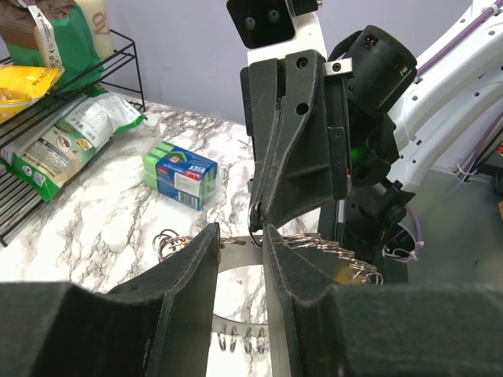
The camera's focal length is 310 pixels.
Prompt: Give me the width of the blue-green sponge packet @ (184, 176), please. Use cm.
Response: 9.3 centimetres

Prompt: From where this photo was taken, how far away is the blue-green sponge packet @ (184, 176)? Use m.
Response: 0.525 metres

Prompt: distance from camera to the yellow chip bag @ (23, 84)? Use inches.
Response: 17.4 inches

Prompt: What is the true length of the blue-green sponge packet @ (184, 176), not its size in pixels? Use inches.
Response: 5.3 inches

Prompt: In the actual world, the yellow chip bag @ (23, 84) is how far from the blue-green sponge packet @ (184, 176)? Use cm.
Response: 26.5 centimetres

